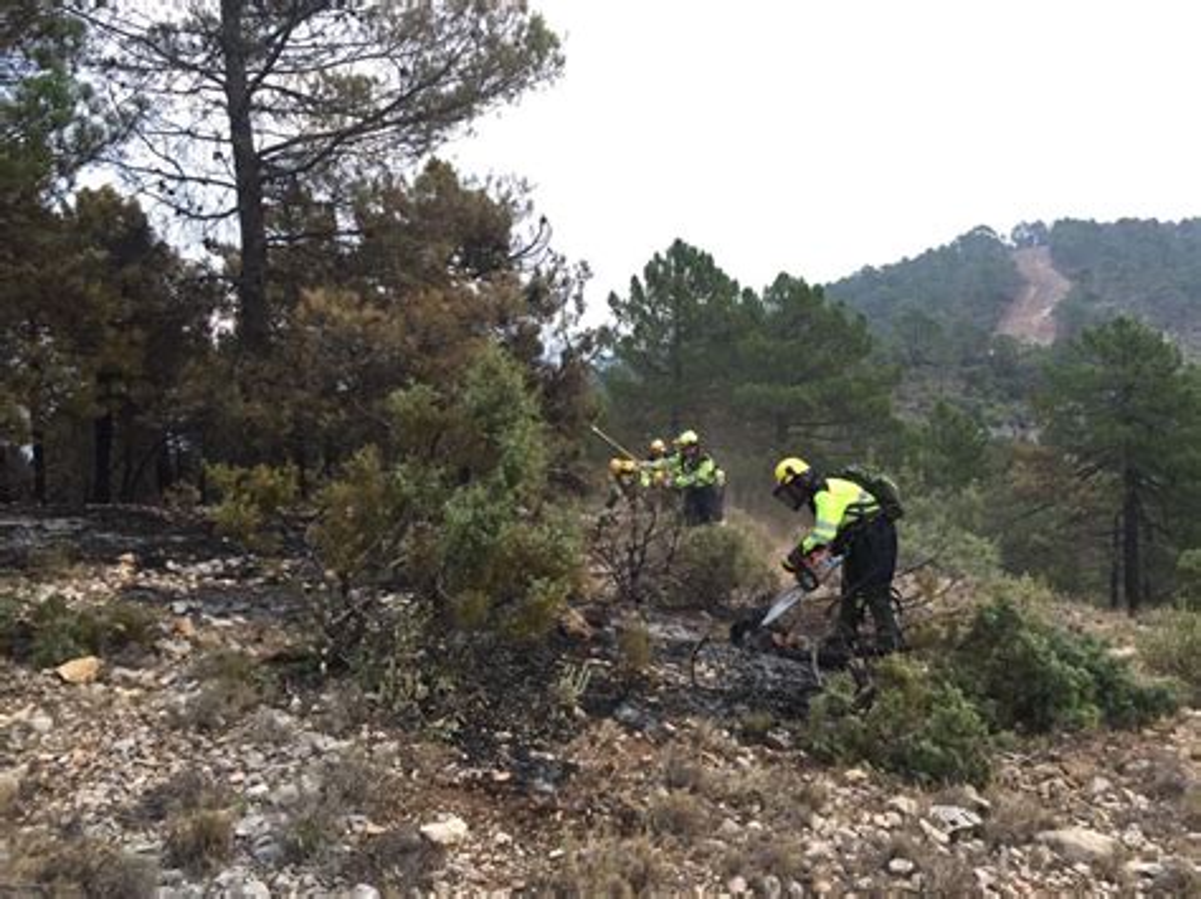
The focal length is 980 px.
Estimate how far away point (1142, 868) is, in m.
4.418
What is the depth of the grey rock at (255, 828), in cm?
411.7
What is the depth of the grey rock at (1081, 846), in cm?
461.7
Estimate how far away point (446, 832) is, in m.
4.223
